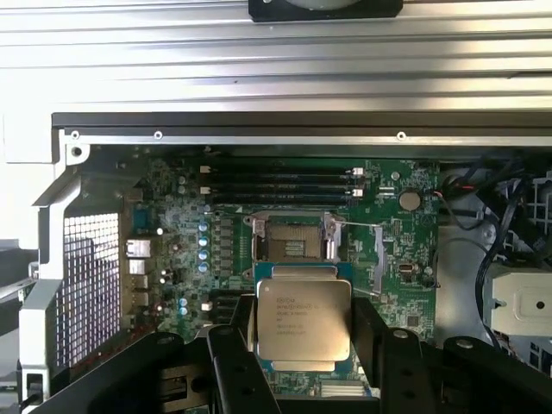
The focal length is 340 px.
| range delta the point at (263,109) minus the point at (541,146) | 0.176 m. |
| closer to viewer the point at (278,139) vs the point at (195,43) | The point at (278,139). |
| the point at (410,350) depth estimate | 0.091 m. |
